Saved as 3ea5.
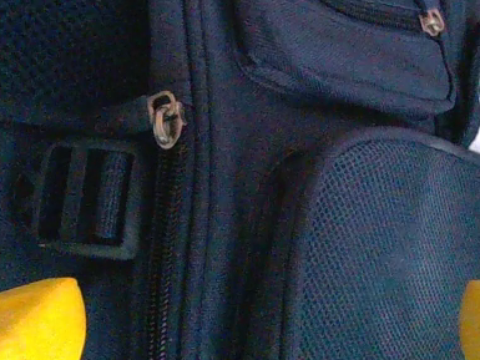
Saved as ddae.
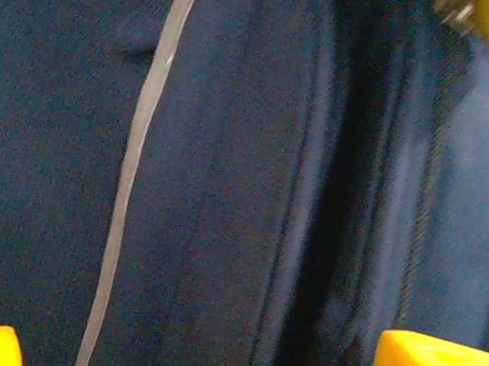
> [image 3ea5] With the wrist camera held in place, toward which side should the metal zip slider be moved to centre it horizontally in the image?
right
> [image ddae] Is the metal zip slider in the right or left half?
right
